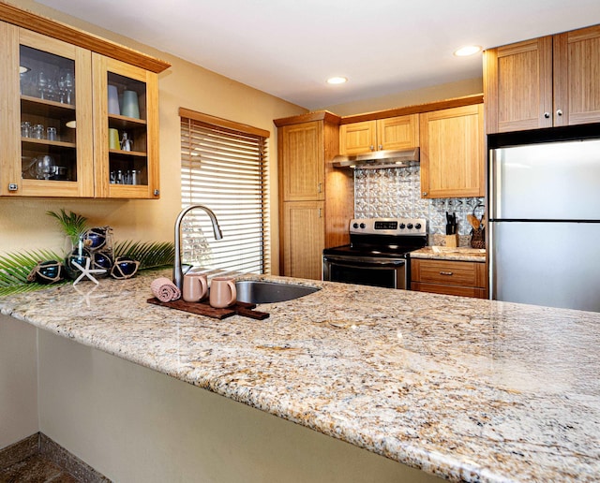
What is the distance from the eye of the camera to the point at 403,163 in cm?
371

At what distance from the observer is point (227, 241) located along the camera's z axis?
11.1 ft

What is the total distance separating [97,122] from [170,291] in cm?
110

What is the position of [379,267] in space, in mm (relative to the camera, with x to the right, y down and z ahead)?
(650, 212, 3242)

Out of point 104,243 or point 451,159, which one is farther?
point 451,159

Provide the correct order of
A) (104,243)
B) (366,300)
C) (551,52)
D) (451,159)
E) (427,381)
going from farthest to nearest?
(451,159), (551,52), (104,243), (366,300), (427,381)

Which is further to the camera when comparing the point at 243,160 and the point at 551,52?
the point at 243,160

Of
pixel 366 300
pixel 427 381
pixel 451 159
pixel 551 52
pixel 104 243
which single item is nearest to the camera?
pixel 427 381

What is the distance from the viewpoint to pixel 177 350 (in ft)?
3.35

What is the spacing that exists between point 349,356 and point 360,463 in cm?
35

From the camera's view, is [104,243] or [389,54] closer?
[104,243]

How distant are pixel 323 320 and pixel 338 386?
48 centimetres

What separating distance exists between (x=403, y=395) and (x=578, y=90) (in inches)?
108

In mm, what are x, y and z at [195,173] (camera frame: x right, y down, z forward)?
(-812, -528, 3070)

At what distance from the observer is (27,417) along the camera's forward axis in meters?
2.20

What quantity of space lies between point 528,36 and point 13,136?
3.05 meters

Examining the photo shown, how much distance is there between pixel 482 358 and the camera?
921 millimetres

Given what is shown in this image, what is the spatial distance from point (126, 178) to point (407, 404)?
79.5 inches

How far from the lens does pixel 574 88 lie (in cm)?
257

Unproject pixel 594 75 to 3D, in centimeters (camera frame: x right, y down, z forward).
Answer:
(187, -106, 251)

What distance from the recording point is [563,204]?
2592 mm

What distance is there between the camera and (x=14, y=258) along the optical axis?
202 cm

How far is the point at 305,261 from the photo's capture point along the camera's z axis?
12.5 ft
